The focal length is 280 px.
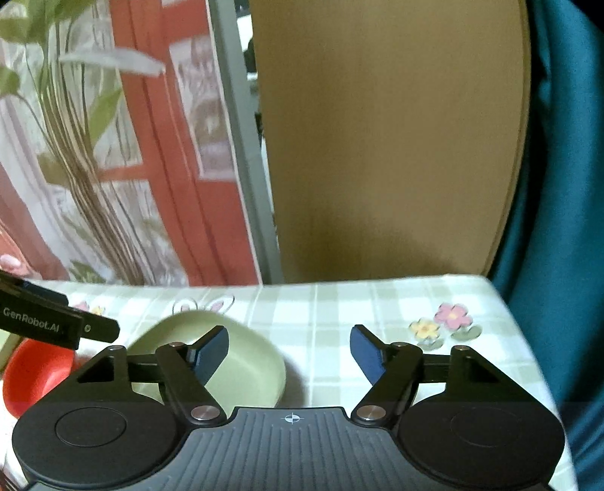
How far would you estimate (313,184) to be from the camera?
0.282 meters

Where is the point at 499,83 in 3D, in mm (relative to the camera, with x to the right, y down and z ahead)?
(204, -175, 173)

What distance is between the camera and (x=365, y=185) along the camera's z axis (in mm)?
274

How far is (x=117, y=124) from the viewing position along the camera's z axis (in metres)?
0.234

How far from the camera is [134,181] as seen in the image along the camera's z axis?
0.918ft

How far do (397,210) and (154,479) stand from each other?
0.302 m

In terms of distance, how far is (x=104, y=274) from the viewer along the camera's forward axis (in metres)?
0.401

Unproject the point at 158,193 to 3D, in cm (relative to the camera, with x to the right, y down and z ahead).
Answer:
(-14.7, -7.9, 28.8)

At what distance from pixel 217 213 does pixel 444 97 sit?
264 mm

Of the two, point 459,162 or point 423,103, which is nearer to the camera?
point 423,103

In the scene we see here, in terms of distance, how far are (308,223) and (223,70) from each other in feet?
0.607

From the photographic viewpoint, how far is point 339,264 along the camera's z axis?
0.338m

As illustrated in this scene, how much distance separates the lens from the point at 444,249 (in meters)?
0.301

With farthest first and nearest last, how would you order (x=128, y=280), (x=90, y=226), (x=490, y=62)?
1. (x=128, y=280)
2. (x=90, y=226)
3. (x=490, y=62)

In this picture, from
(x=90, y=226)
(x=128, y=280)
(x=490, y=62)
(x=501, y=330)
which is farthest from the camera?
(x=128, y=280)

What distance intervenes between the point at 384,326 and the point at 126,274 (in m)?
0.378

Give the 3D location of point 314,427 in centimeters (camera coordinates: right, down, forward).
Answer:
(0.5, 3.5, 5.3)

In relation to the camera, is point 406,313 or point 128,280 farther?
point 128,280

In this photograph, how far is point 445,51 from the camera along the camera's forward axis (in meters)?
0.173

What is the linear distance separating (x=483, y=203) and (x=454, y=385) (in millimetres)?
277

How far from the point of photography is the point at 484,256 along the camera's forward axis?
0.964 feet

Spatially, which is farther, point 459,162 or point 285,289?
point 285,289

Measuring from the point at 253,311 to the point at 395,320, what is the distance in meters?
0.146
